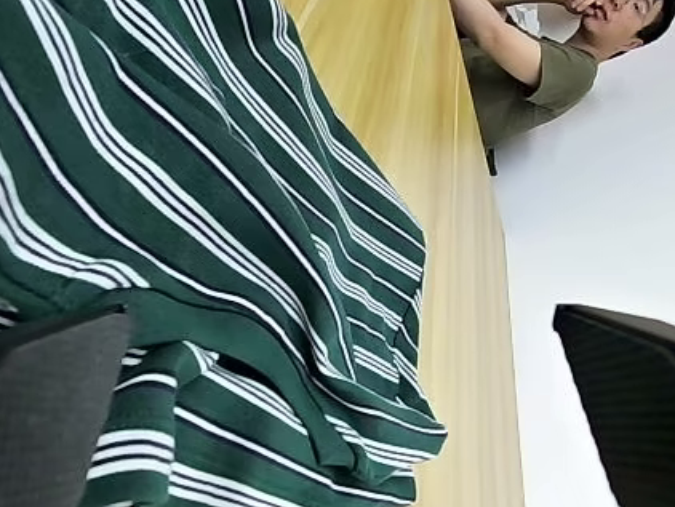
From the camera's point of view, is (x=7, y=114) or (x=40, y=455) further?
(x=7, y=114)

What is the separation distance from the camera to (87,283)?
12.6cm

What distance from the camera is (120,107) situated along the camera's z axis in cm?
13.9

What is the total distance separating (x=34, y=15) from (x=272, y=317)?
0.115 meters

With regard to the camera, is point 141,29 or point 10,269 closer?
point 10,269

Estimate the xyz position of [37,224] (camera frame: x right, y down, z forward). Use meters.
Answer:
(-0.070, -0.007, 0.116)

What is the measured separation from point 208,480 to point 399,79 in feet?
1.380

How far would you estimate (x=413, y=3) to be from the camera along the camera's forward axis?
1.946ft

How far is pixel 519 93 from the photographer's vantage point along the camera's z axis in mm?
1176

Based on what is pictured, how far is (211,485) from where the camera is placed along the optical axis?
157mm

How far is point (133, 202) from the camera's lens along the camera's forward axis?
0.139 meters

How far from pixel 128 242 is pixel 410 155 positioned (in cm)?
37.0

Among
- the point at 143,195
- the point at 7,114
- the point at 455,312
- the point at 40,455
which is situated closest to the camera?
the point at 40,455

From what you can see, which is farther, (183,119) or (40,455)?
(183,119)

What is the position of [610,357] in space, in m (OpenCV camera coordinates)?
(0.044, 0.017, 0.078)

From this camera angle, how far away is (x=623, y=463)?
7.5 centimetres

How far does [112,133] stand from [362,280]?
0.585 ft

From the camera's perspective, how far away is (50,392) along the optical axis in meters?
0.071

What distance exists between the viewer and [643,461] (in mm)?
70

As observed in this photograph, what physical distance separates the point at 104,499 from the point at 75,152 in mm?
85

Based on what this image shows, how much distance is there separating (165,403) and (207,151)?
0.081 meters

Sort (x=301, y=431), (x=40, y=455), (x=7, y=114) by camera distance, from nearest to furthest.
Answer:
(x=40, y=455) → (x=7, y=114) → (x=301, y=431)

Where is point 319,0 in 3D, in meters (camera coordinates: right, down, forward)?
(-0.012, -0.169, 0.331)
